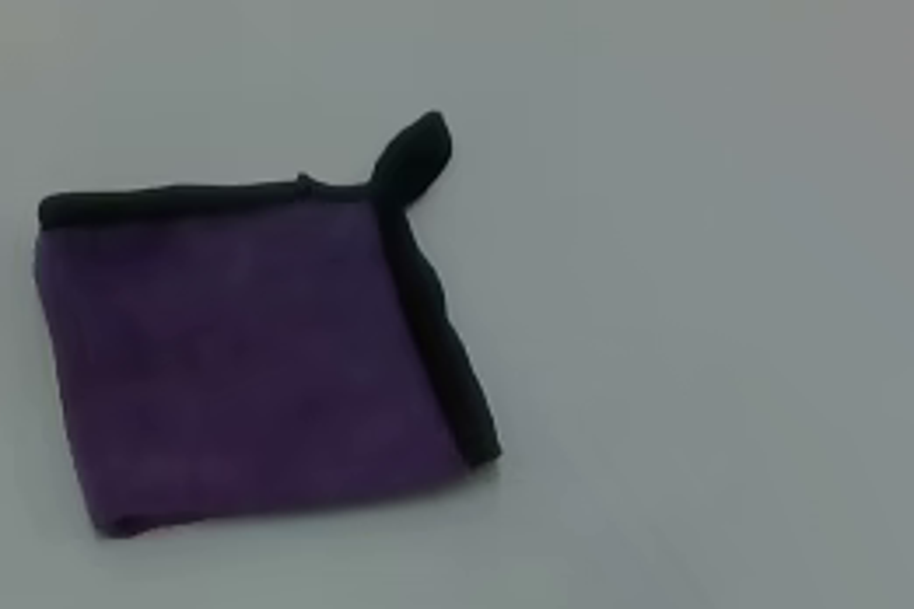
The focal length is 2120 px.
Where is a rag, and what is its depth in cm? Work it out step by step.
Pixel: (243, 369)
Edge pixels: (58, 379), (443, 301)
Size in pixels = √((443 − 58)² + (379 − 301)²) = 393 px
True size ≈ 11.0 cm
Depth = focal length × true size ÷ size in pixels = 2120 × 11.0 ÷ 393 = 59.3 cm
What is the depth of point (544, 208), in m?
0.627
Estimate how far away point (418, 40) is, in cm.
66.3
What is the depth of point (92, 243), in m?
0.612
